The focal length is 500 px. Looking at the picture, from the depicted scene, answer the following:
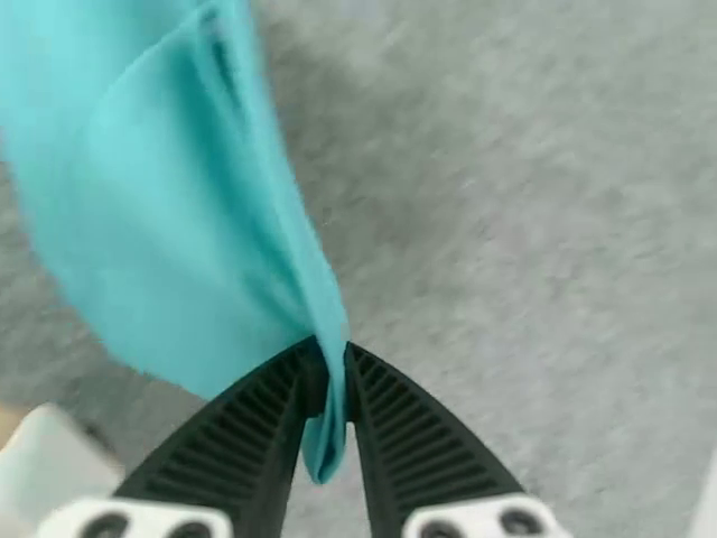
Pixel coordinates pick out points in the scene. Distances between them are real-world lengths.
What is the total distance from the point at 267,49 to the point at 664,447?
391 millimetres

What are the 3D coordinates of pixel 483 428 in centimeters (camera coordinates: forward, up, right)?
(30.0, -9.4, 6.7)

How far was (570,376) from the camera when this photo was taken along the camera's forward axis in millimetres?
328

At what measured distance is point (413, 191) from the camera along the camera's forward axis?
10.17 inches

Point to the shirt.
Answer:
(145, 225)

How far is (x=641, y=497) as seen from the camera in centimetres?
37.8

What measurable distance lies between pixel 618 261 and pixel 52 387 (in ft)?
1.059

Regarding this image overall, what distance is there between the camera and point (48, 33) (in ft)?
0.511

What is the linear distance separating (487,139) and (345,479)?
0.195 meters

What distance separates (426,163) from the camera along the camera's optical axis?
25.9 centimetres

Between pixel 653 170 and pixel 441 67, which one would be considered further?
pixel 653 170

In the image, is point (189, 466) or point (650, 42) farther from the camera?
point (650, 42)

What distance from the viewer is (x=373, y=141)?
24.5 centimetres

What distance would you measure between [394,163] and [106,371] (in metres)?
0.158

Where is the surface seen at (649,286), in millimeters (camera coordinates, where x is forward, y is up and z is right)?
(352, -12, 194)

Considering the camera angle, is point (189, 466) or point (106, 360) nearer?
point (189, 466)

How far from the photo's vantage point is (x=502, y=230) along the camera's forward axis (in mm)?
288

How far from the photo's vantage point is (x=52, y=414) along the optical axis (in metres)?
0.194
